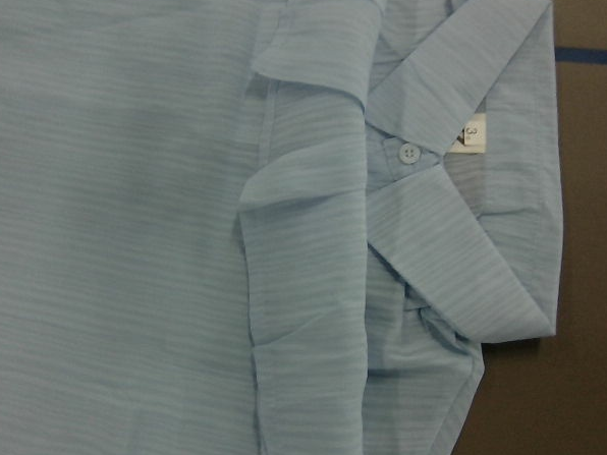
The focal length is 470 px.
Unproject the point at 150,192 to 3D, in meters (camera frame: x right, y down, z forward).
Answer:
(-0.089, -0.020, 0.272)

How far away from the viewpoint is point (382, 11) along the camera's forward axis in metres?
0.284

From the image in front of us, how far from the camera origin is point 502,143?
0.269 m

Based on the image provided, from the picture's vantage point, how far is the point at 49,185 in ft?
0.910

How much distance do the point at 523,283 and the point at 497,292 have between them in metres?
0.018

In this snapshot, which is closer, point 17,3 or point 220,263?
point 220,263

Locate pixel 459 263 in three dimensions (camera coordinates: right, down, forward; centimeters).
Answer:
(8.3, 1.9, 25.2)

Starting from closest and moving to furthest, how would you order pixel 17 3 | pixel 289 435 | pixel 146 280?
1. pixel 289 435
2. pixel 146 280
3. pixel 17 3

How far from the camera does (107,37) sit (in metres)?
0.301

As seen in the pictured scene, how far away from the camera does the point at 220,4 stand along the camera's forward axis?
29.6 cm

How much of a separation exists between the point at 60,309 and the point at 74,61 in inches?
6.23

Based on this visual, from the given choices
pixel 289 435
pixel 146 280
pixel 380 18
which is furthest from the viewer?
pixel 380 18

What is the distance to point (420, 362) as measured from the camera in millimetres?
243

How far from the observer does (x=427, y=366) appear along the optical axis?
0.242m

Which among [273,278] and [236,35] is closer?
[273,278]

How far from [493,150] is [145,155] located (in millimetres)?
203

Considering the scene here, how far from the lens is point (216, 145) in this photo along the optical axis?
0.920ft

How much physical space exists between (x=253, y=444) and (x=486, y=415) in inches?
4.68

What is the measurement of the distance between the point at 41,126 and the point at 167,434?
19.7cm

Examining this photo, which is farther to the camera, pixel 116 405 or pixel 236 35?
pixel 236 35

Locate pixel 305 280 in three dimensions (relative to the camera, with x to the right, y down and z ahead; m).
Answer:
(0.001, 0.028, 0.254)

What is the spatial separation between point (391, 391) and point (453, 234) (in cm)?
8.9

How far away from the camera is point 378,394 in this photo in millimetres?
242
